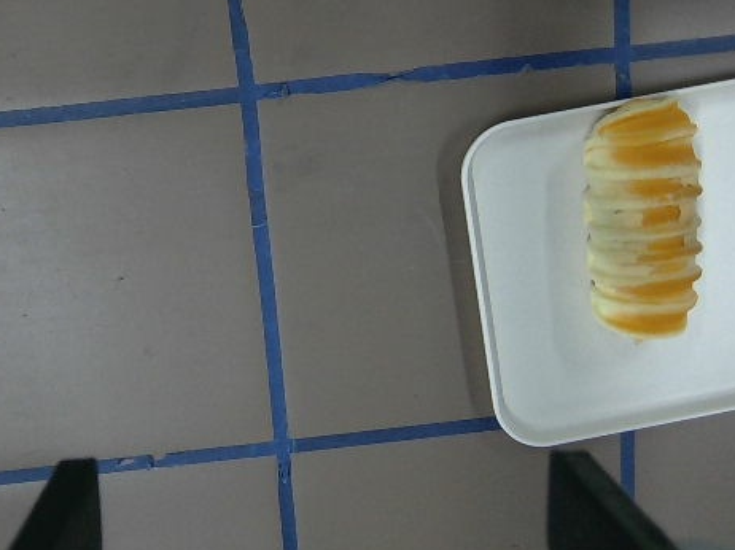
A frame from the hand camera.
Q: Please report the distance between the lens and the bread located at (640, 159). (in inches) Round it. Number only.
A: 17
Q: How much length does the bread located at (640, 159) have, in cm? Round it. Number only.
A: 15
